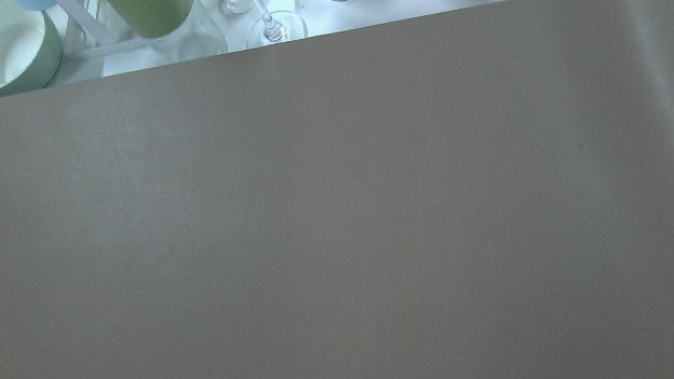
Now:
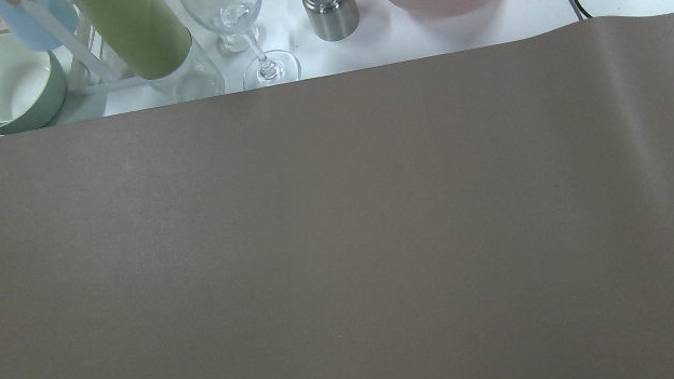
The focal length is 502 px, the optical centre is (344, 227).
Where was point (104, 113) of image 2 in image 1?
[102, 75]
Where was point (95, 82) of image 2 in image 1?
[92, 45]
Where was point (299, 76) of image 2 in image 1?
[306, 35]
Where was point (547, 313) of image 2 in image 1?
[569, 277]
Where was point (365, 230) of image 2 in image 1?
[378, 193]
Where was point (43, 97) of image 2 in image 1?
[38, 61]
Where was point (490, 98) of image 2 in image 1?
[510, 55]
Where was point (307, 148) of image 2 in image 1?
[316, 108]
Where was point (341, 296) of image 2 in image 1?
[353, 261]
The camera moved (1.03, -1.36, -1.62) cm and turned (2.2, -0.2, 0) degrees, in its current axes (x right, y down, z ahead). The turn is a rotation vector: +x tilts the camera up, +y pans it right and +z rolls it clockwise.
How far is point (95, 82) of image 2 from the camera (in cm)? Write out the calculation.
In image 1: (92, 45)
Lens distortion: small
Corrected for the turn = (92, 45) rotated by (-2.2, 0.2, 0) degrees = (97, 67)
Parallax in y = 67 - 82 = -15 px
Pixels from centre = 67 - 227 = -160 px
Depth = (focal length * move down - pixels from centre * move ahead) / parallax = (502 * (-1.36) - (-160) * (-1.62)) / (-15) = (-682.72 - 259.2) / (-15) = -941.92 / (-15) = 62.8 cm
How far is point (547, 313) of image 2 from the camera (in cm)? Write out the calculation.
In image 1: (569, 277)
Lens distortion: small
Corrected for the turn = (569, 277) rotated by (-2.2, 0.2, 0) degrees = (572, 297)
Parallax in x = 572 - 547 = 25 px
Pixels from centre = 572 - 344 = 228 px
Depth = (focal length * move right - pixels from centre * move ahead) / parallax = (502 * 1.03 - 228 * (-1.62)) / 25 = (517.06 - (-369.36)) / 25 = 886.42 / 25 = 35.5 cm
